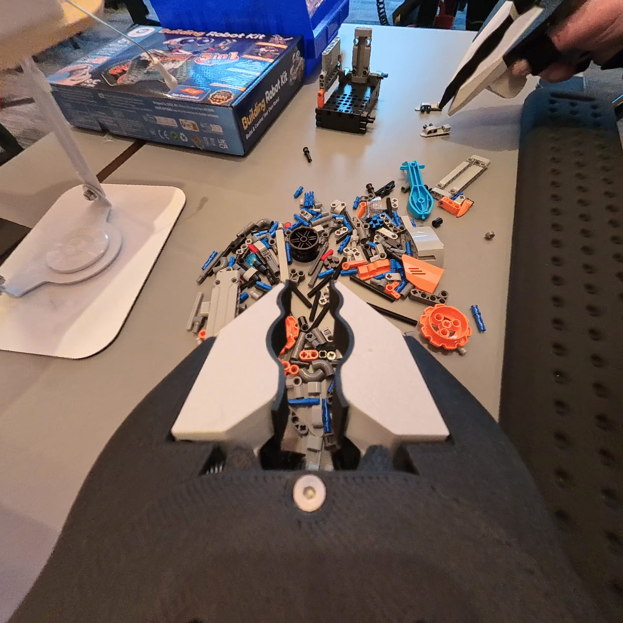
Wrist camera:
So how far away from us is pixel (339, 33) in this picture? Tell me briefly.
Roughly 543 millimetres.

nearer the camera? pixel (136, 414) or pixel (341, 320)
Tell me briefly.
pixel (136, 414)

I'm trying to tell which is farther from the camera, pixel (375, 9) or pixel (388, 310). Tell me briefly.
pixel (375, 9)

